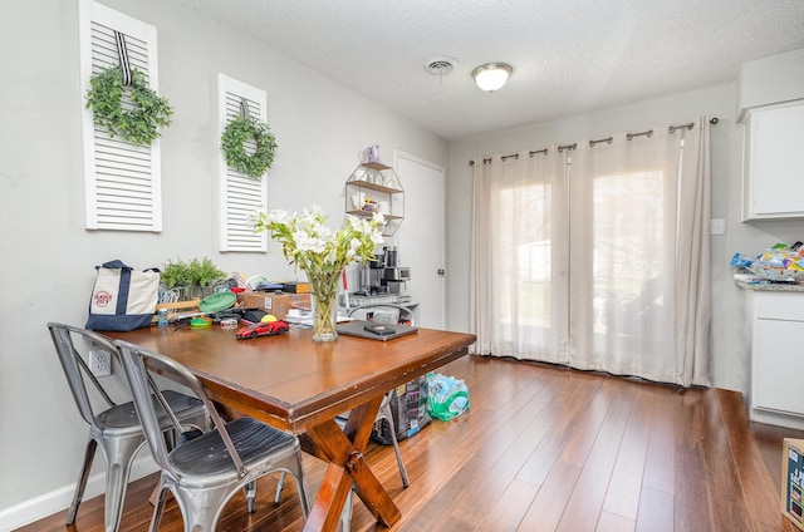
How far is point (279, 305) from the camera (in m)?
1.927
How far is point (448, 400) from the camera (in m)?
2.648
